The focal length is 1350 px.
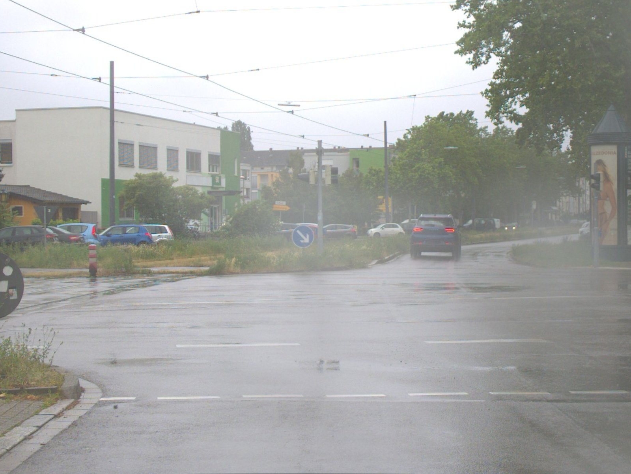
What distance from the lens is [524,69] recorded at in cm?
5056

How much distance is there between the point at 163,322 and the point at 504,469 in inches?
429

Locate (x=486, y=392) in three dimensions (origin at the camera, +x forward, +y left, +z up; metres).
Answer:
(11.71, -1.48, -1.33)

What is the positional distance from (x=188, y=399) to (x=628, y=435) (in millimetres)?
3526

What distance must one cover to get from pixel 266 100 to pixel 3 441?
90.5 ft

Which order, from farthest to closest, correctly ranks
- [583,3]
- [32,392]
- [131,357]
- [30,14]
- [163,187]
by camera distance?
1. [163,187]
2. [583,3]
3. [131,357]
4. [32,392]
5. [30,14]

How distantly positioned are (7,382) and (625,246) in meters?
37.6

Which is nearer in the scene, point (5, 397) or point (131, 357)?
point (5, 397)

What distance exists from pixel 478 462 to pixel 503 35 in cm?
4351

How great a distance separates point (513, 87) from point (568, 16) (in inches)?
296

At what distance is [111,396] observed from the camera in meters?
11.2

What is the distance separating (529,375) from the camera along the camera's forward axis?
12756 mm

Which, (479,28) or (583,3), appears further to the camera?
(479,28)

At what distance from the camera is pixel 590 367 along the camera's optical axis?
534 inches

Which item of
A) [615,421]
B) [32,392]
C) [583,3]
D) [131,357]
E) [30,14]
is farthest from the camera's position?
[583,3]

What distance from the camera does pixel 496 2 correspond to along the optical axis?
56.8 metres

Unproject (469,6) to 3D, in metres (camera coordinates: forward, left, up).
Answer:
(55.25, -6.29, 9.33)

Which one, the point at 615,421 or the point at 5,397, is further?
the point at 5,397

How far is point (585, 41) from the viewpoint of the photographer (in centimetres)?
4914

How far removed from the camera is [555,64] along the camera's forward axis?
165ft

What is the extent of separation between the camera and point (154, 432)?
948cm

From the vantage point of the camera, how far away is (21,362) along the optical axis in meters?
11.7

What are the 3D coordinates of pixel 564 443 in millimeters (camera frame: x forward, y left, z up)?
(9074, -1664, -1370)
